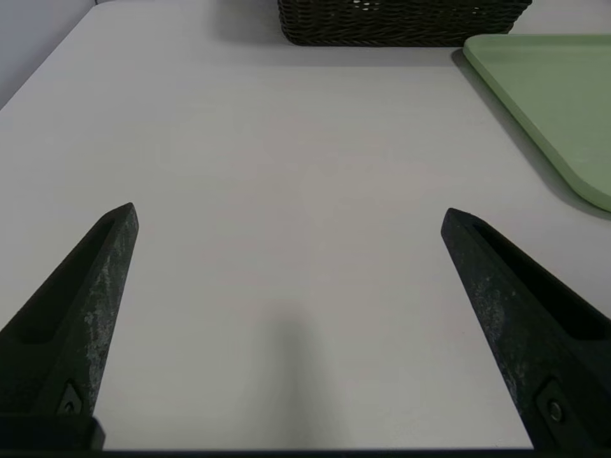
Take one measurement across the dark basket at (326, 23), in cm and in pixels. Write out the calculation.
True span ~ 23.4 cm
Opposite edges: (282, 23), (513, 23)
Span in the image = 513 - 282 = 231 px
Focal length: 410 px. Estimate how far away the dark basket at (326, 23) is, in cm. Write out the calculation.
Distance from the camera = focal length * true span / span in the image = 410 * 23.4 / 231 = 41.5 cm
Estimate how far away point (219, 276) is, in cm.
21.6
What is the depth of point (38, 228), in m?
0.243
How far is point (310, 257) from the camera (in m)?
0.225
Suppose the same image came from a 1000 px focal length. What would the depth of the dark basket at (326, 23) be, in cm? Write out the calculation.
Distance from the camera = focal length * true span / span in the image = 1000 * 23.4 / 231 = 101.3 cm
